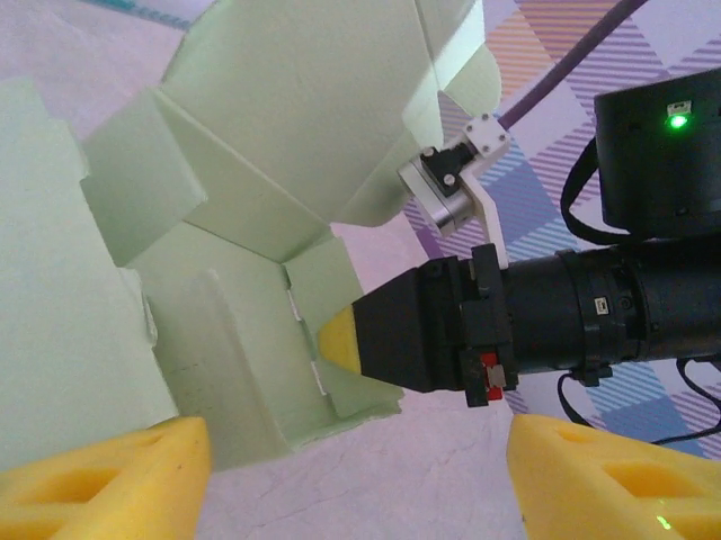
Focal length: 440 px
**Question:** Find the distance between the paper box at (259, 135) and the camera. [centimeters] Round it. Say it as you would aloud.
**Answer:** eighteen centimetres

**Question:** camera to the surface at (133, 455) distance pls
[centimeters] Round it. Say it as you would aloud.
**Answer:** seven centimetres

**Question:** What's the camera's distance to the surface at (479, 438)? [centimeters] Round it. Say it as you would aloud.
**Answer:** fifty-one centimetres

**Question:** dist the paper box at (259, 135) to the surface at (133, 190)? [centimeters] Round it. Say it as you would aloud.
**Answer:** six centimetres

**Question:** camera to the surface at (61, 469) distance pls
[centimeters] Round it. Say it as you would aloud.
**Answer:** seven centimetres

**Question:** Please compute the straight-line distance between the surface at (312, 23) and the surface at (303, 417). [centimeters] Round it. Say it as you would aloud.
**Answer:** seventeen centimetres

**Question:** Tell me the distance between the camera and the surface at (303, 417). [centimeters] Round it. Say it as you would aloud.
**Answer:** twenty-one centimetres

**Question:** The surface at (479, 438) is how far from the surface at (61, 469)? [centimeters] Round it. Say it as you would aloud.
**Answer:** fifty-one centimetres

